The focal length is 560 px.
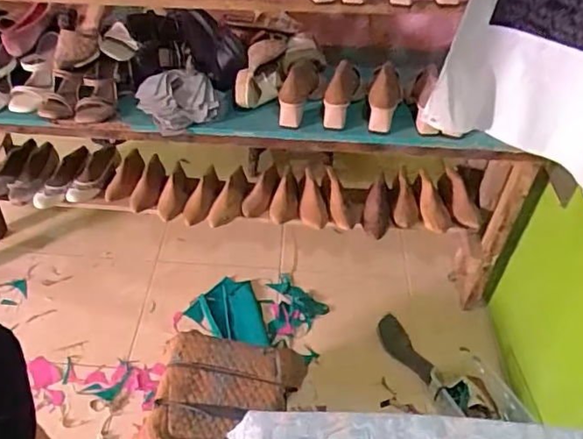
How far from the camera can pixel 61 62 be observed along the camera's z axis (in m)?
1.33

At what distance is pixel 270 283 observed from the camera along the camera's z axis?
1.76m

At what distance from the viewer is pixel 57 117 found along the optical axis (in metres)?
1.30

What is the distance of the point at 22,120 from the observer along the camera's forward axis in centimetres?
133.5

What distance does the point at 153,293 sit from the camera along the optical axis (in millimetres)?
1730

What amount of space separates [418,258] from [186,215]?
73.6 centimetres

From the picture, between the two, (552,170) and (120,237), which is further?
(120,237)

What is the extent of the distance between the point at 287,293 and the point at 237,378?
52.4 cm

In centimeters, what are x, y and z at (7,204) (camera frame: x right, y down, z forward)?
(-99.1, -5.2, 188.7)

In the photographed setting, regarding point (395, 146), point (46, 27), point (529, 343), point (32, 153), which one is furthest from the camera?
point (32, 153)

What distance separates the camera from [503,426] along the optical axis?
0.68 meters

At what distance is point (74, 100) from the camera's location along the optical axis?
1.32 meters

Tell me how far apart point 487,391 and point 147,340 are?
930mm

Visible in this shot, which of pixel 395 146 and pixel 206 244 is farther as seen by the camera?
pixel 206 244

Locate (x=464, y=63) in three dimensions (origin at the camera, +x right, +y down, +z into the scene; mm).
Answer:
(353, -319, 1186)

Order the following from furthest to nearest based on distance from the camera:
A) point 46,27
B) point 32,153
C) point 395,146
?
1. point 32,153
2. point 46,27
3. point 395,146

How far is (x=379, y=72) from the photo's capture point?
51.48 inches

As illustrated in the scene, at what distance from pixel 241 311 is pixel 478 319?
0.72 m

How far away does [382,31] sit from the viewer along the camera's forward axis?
164.9 centimetres

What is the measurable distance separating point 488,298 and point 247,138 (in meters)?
0.89

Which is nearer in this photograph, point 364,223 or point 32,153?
point 364,223

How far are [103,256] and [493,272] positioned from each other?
1218 mm

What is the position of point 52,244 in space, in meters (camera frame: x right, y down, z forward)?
(-0.828, 0.088, 1.879)
